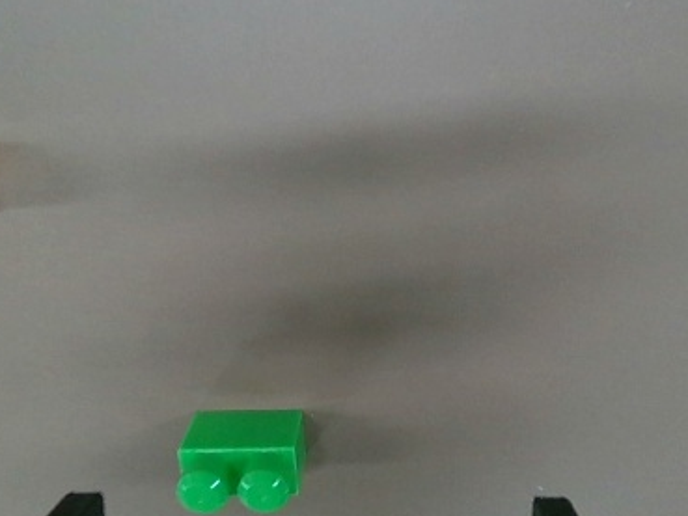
[INFO] camera-to-green brick @ <243, 459> distance (inches): 14.8
[INFO] the green brick @ <243, 459> width across (inches): 2.6
